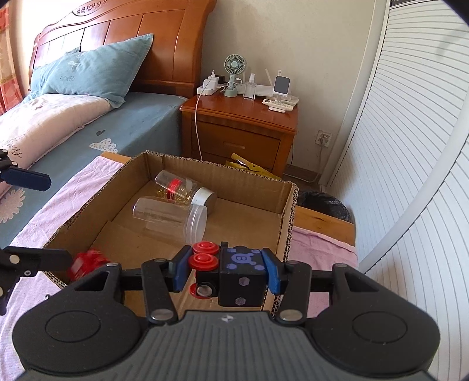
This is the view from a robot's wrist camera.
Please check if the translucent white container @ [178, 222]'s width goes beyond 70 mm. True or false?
false

